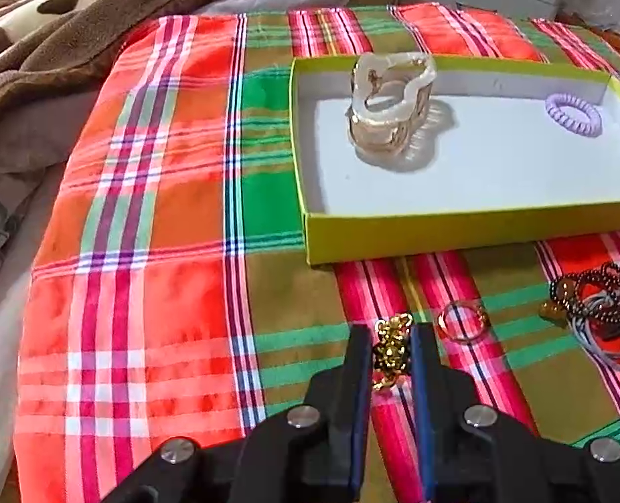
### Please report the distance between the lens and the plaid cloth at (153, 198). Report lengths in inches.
9.0 inches

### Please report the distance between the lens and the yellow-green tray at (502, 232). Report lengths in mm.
188 millimeters

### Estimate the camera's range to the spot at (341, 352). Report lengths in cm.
17.3 centimeters

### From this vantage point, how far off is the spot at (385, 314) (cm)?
18.3 centimeters

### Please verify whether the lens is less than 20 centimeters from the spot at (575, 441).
Yes

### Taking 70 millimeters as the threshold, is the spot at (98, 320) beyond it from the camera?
Yes

